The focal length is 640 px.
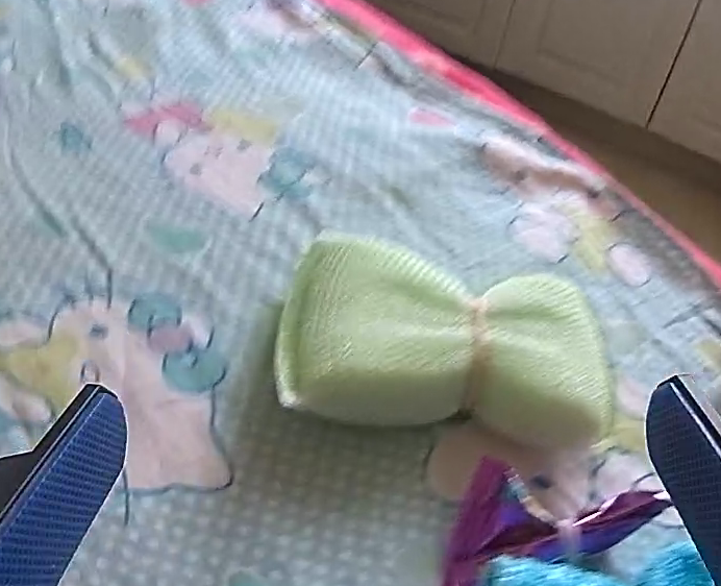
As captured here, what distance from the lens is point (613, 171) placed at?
1453mm

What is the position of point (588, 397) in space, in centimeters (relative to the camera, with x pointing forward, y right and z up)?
(22.7, 8.4, -4.0)

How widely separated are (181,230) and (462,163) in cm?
16.3

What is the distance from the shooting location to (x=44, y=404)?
215mm

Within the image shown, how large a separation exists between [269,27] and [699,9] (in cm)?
119.1

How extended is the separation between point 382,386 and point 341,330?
0.083 ft

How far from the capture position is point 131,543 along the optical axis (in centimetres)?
18.9

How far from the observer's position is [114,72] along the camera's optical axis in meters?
0.368

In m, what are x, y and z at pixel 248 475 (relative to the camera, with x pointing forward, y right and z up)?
(0.216, -0.039, -0.064)

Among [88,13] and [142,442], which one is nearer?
[142,442]

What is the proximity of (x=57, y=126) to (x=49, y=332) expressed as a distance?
146mm

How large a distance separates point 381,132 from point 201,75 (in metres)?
0.123

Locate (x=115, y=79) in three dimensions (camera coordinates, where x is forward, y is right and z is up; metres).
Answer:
(0.363, -0.154, 0.129)

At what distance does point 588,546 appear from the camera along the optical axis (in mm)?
185

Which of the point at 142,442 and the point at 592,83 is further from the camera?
the point at 592,83

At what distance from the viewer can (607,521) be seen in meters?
0.187

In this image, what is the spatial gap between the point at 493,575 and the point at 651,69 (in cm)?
146.5

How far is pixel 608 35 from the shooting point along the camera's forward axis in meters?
1.325

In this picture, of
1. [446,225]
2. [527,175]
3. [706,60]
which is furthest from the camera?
[706,60]

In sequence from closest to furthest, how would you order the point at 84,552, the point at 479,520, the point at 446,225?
the point at 84,552
the point at 479,520
the point at 446,225

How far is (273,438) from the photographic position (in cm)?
22.8

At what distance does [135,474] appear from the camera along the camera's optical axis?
207 millimetres

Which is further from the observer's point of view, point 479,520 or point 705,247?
point 705,247
